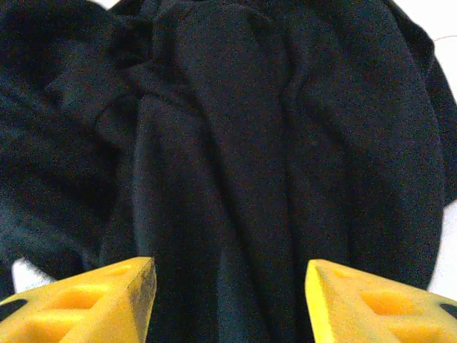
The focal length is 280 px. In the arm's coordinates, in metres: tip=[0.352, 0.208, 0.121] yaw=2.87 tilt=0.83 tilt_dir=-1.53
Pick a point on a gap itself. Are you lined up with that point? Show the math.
Gap itself: at (229, 275)
Going straight down, the gripper lands at: (260, 268)
Offset right in the picture ≈ -0.013 m
Offset up in the picture ≈ -0.003 m
Picture right, in the arm's axes = (cos(yaw), sin(yaw)) = (cos(2.87), sin(2.87)) = (-0.963, 0.268)
Picture up, in the arm's axes = (-sin(yaw), cos(yaw)) = (-0.268, -0.963)
Move = offset right × picture right + offset up × picture up = -0.013 × (-0.963, 0.268) + (-0.003) × (-0.268, -0.963) = (0.013, -0.001) m
Goal = tip + move = (0.352, 0.208) + (0.013, -0.001) = (0.365, 0.207) m
Length of the move = √(0.013² + (-0.001)²) = 0.013 m
Lined up (within 0.02 m)? 0.013 < 0.02, so yes
